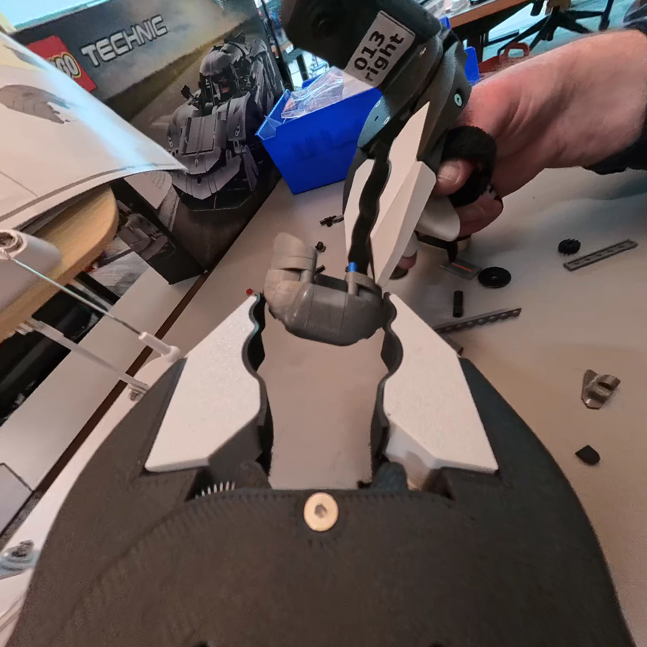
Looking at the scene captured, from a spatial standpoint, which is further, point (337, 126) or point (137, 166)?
point (337, 126)

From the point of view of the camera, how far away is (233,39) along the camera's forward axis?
403 mm

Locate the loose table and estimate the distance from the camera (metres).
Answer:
(315, 395), 0.226 metres

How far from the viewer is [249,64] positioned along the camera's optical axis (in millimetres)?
431

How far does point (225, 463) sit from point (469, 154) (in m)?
0.180

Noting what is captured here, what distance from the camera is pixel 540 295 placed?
211mm

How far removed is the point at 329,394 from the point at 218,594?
0.604ft

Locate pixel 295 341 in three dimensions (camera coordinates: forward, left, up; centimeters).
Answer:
(26.9, 2.8, -1.8)

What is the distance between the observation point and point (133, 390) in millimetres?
258

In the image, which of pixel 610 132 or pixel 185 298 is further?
pixel 185 298

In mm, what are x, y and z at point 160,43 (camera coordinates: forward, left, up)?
(319, 192, 329)

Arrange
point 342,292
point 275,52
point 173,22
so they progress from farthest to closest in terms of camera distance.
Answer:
point 275,52, point 173,22, point 342,292

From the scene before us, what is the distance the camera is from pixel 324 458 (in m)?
0.194

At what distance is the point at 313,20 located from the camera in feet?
0.514

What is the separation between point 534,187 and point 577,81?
0.426 ft

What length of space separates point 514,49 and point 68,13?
2513mm

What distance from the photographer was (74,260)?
156mm

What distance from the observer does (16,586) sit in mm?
209
